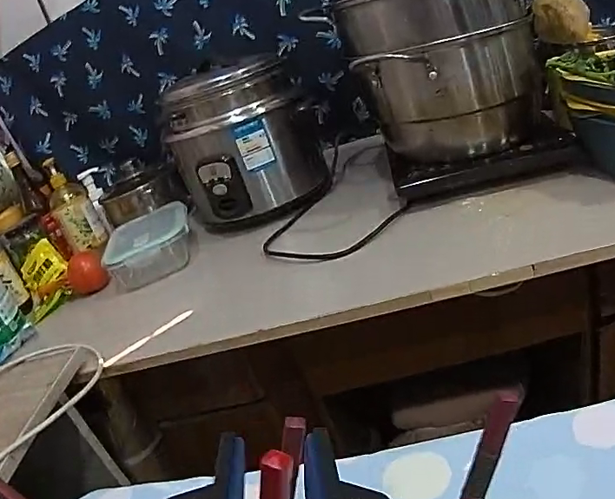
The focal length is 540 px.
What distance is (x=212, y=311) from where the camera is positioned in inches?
26.48

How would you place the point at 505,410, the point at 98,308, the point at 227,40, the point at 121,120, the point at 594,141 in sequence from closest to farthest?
the point at 505,410, the point at 594,141, the point at 98,308, the point at 227,40, the point at 121,120

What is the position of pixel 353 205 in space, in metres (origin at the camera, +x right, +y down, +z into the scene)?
(0.072, -0.069, 0.838)

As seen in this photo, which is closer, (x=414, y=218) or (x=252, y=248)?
(x=414, y=218)

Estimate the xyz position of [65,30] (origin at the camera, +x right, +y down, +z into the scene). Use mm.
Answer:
(-510, -492, 1021)

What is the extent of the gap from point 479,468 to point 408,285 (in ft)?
1.382

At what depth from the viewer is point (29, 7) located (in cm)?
109.0

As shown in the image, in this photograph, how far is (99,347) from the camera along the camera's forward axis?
694 mm

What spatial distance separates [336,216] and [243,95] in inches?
9.35

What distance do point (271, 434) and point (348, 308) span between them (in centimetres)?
36.0

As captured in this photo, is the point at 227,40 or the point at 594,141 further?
the point at 227,40

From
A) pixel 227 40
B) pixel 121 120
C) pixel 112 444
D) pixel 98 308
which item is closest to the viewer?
pixel 112 444

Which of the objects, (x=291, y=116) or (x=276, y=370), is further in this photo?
(x=291, y=116)

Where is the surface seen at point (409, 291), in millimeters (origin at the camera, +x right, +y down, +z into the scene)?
(109, 43, 570)

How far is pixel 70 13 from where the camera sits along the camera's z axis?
1.002 meters

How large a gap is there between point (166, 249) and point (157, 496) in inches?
17.11

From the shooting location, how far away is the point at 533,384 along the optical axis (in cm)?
102.5

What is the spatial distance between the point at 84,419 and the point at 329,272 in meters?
0.416

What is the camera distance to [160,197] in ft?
3.388

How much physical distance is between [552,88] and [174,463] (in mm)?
874

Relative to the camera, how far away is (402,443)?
3.406 feet

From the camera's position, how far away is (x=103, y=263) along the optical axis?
0.811m

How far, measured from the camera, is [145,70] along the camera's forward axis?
42.00 inches
